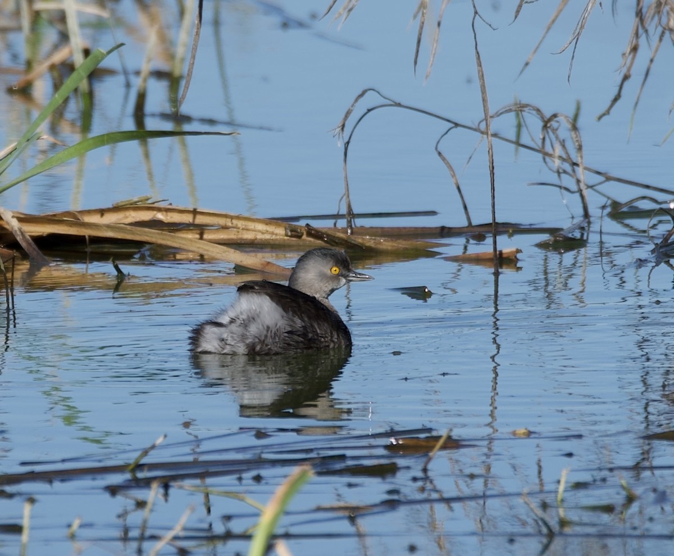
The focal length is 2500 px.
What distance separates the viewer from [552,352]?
12.2 meters

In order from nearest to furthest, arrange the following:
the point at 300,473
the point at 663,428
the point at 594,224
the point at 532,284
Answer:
1. the point at 300,473
2. the point at 663,428
3. the point at 532,284
4. the point at 594,224

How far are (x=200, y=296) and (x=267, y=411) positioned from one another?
433 cm

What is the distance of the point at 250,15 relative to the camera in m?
38.5

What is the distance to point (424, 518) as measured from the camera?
25.4ft

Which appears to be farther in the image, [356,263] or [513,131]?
[513,131]

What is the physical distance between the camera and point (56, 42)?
3287 centimetres

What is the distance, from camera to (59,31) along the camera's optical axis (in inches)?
1280

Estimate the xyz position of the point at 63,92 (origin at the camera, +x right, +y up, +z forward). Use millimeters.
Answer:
(-1374, 933, 12555)

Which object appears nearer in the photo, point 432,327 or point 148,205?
point 432,327

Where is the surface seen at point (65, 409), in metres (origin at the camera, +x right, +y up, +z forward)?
(-1.13, -0.55, 10.44)

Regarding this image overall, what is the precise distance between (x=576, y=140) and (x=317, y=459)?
23.8 ft

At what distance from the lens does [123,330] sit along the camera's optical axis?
43.1 ft

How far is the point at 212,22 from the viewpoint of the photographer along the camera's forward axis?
36500 millimetres

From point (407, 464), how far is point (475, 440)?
0.64 meters

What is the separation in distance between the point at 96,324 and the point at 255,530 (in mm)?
6366

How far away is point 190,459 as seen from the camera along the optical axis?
886 centimetres

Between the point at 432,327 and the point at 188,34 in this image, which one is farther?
the point at 188,34

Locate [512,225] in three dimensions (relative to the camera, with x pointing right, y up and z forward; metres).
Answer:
(1.24, 0.37, 17.61)

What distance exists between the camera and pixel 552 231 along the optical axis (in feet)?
56.9

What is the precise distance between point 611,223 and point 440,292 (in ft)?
12.2

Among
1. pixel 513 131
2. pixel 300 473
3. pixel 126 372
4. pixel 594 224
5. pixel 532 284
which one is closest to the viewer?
pixel 300 473

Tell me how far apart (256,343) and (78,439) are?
340cm
